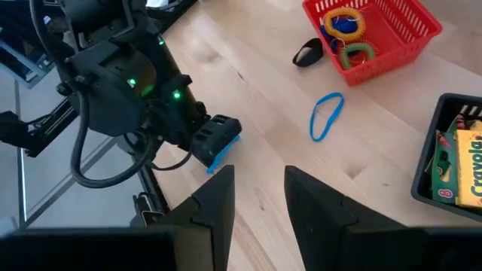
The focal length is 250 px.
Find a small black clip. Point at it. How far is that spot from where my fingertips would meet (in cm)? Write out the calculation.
Where the fingertips would meet: pixel (263, 176), depth ≈ 10.9 cm
Small black clip: pixel (308, 52), depth ≈ 37.5 cm
Ahead = object depth − fingertip depth = 37.5 − 10.9 = 26.6 cm
Right of the fingertips ≈ 9.4 cm
Down from the fingertips ≈ -14.5 cm
Total distance = √(ahead² + right² + down²) = √(26.6² + 9.4² + (-14.5)²) = 31.7 cm
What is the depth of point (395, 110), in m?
0.305
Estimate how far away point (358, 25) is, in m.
0.335
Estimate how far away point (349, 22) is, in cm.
34.1
